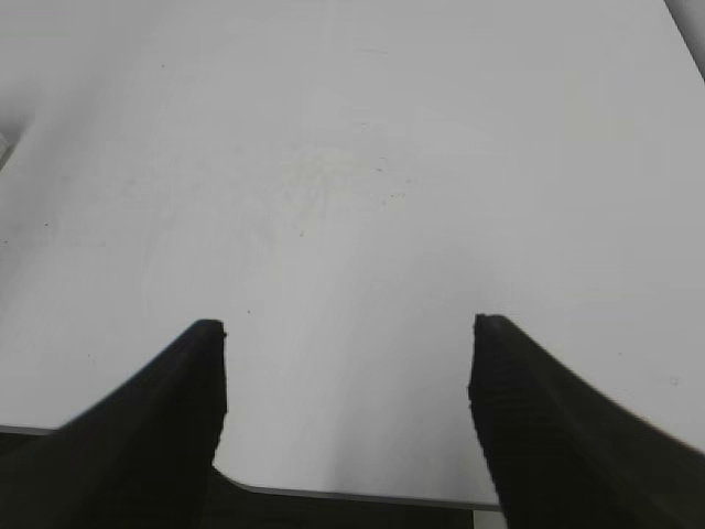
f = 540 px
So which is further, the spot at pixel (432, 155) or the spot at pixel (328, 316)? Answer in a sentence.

In this photo, of the spot at pixel (432, 155) and the spot at pixel (328, 316), the more distant one is the spot at pixel (432, 155).

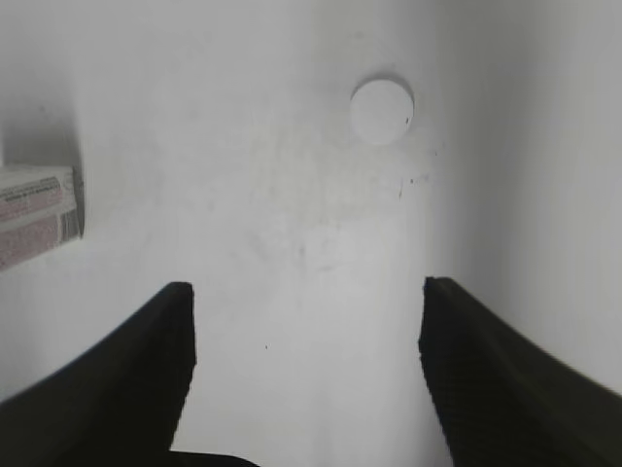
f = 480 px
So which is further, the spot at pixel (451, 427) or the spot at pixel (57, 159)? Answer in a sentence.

In this photo, of the spot at pixel (451, 427) and the spot at pixel (57, 159), the more distant one is the spot at pixel (57, 159).

